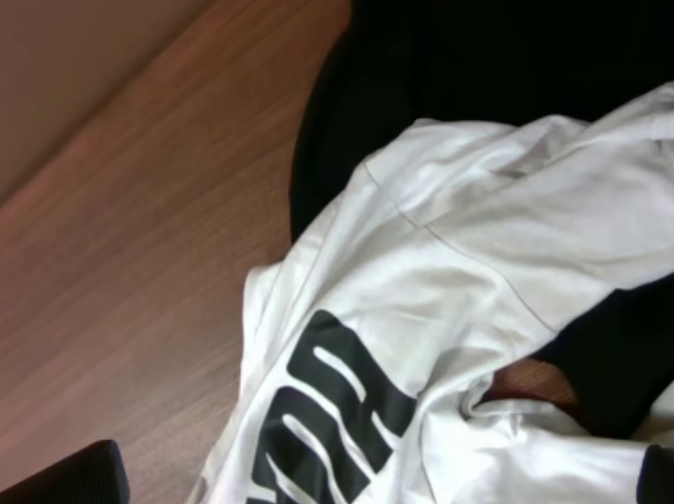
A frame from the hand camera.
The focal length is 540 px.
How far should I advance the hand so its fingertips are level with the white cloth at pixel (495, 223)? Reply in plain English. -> Ignoring sideways offset, the white cloth at pixel (495, 223) is ahead of the fingertips along the approach axis by 18.2 cm.
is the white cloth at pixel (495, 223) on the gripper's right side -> yes
